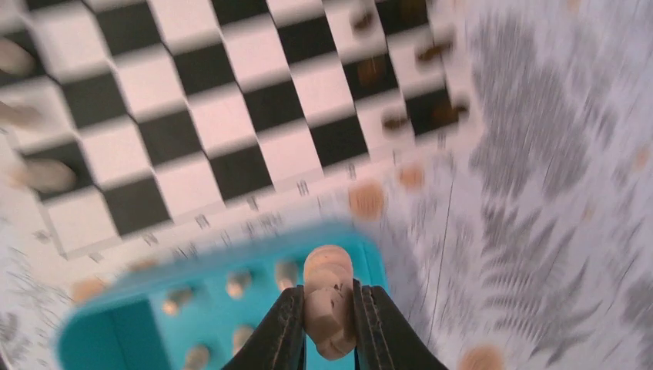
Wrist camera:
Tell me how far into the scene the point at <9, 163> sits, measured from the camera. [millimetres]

212 millimetres.

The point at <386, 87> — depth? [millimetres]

244 millimetres.

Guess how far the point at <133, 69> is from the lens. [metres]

0.219 metres.

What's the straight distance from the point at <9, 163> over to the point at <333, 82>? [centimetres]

22.0 centimetres.

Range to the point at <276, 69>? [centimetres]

23.2 centimetres.

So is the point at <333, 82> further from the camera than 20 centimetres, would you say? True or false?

True.

